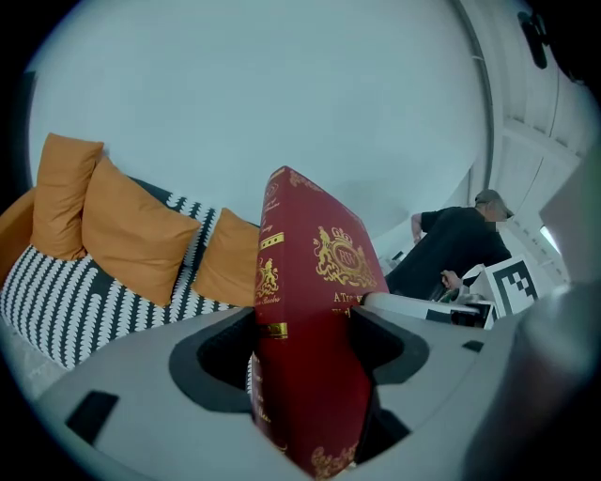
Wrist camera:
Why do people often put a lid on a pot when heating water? A lid keeps the heat in, so the water boils sooner.
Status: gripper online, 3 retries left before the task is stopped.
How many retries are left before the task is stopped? There are 3 retries left.
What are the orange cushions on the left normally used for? They are normally used to make a seat more comfortable to sit or lean on.
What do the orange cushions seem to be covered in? They seem to be covered in fabric.
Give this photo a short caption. Gripper holding an ornate book near a sofa
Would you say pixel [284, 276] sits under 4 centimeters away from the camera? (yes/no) No.
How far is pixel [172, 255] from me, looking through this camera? 35.9 centimeters.
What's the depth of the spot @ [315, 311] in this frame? 8.1 centimeters.
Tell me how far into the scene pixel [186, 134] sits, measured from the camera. 35.4 centimeters.
